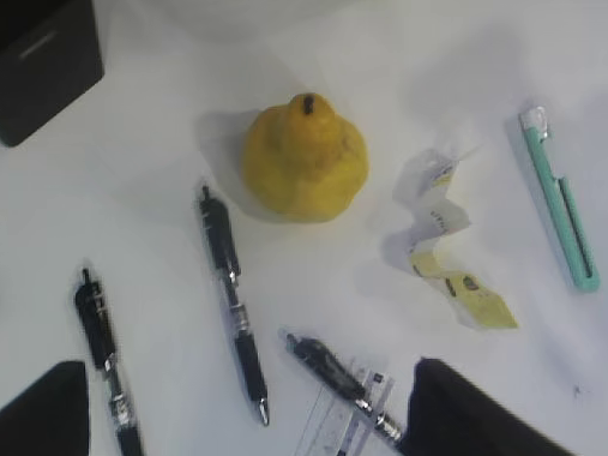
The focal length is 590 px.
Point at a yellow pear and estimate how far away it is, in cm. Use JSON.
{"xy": [306, 167], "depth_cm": 31.2}
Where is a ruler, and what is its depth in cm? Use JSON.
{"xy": [336, 435], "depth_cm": 36.0}
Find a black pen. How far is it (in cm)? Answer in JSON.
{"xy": [90, 301], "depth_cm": 34.1}
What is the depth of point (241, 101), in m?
0.380
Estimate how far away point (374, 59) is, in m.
0.398
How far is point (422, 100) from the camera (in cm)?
39.9
